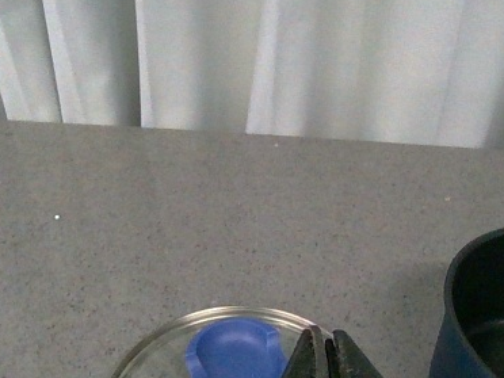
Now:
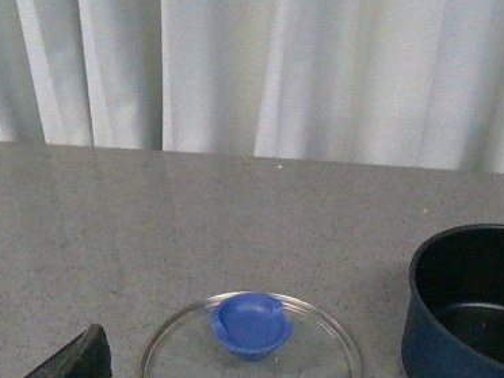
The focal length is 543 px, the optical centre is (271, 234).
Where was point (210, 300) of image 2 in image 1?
[189, 318]
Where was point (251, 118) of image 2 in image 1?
[242, 89]
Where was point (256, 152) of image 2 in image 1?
[249, 126]
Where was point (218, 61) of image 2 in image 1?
[203, 21]
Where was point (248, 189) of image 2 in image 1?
[239, 172]
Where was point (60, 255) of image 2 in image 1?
[11, 257]
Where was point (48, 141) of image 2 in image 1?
[9, 117]
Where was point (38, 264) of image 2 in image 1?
out of view
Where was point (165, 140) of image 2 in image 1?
[144, 115]
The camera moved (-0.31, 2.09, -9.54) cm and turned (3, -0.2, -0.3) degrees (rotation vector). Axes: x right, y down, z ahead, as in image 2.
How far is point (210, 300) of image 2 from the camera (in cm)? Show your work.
In image 1: (189, 318)
Lens distortion: small
Without the rotation = (189, 318) rotated by (-3, 0.2, 0.3) degrees = (190, 347)
Parallax in y = 347 - 300 = 47 px
Pixels from centre = 347 - 234 = 113 px
Depth = (focal length * move down - pixels from centre * move ahead) / parallax = (543 * 2.09 - 113 * (-9.54)) / 47 = (1134.87 - (-1078.02)) / 47 = 2212.89 / 47 = 47.1 cm
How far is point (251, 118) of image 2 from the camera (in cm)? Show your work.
In image 1: (242, 89)
Lens distortion: small
Without the rotation = (242, 89) rotated by (-3, 0.2, 0.3) degrees = (245, 119)
Parallax in x = 245 - 251 = -6 px, too small to triangulate
Estimated depth ≈ 73.7 cm
